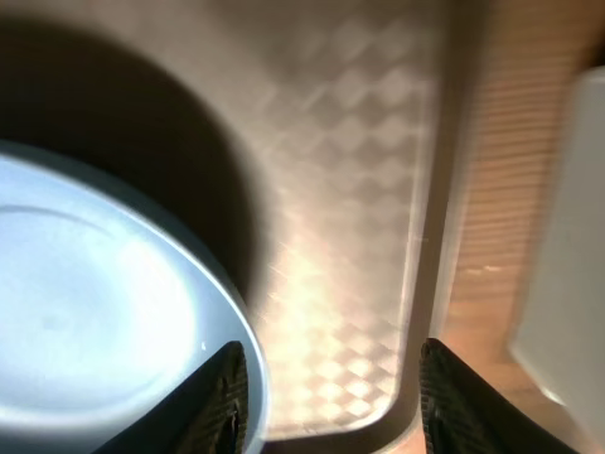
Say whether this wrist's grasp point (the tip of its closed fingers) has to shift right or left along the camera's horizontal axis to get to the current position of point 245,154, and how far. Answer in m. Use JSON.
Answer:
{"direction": "left", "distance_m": 0.028}

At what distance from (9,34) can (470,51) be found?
16.4cm

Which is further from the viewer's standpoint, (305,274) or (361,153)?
(305,274)

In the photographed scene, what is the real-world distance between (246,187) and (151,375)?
0.391ft

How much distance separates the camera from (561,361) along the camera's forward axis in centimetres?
18.9

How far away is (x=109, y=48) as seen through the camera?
0.14 metres

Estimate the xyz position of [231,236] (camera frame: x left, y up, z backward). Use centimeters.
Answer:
(3.1, -0.4, -18.4)

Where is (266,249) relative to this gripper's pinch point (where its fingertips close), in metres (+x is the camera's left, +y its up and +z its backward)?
(0.021, 0.024, -0.094)

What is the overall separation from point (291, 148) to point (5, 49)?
0.10 m

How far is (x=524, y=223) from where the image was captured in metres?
0.19

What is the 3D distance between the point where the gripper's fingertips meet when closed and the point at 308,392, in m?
0.15

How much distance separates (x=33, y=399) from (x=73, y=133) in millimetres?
151

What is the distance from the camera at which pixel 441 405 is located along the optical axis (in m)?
0.08

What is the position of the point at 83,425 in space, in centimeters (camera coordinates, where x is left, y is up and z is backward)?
(12.1, -11.0, -23.2)

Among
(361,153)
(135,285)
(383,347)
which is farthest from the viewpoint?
(383,347)

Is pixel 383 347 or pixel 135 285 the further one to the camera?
pixel 383 347

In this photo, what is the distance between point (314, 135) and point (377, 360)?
0.13 m

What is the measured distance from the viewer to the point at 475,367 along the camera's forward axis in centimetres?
23.9

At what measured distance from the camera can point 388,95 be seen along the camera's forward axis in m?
0.16

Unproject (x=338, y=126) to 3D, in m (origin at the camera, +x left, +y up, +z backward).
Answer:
(-0.015, 0.040, -0.164)

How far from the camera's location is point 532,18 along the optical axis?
0.489 ft

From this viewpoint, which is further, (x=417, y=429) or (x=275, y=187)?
(x=417, y=429)

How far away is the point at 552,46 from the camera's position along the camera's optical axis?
0.506 ft

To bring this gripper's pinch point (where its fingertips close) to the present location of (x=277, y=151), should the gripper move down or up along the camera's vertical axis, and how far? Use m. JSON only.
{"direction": "up", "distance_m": 0.065}

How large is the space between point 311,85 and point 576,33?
0.347ft

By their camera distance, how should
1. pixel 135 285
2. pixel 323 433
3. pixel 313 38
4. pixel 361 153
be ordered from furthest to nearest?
1. pixel 323 433
2. pixel 135 285
3. pixel 361 153
4. pixel 313 38

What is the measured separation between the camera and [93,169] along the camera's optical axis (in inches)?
6.16
